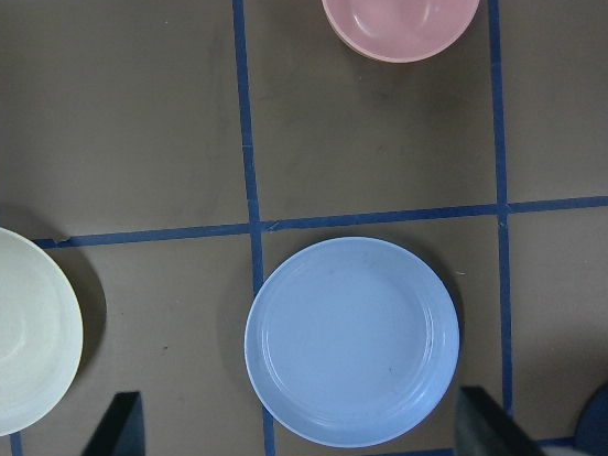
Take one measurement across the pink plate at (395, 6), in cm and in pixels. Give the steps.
Actual span ≈ 12.8 cm
Edge pixels: (324, 6), (477, 6)
Apparent span = 477 - 324 = 153 px
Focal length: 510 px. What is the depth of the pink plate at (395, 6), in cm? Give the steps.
Distance from the camera = focal length × actual span / apparent span = 510 × 12.8 / 153 = 42.7 cm
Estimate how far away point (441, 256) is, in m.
0.49
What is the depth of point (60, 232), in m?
0.48
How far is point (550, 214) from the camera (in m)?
0.49
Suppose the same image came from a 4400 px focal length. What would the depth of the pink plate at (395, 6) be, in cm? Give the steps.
Distance from the camera = focal length × actual span / apparent span = 4400 × 12.8 / 153 = 368.1 cm
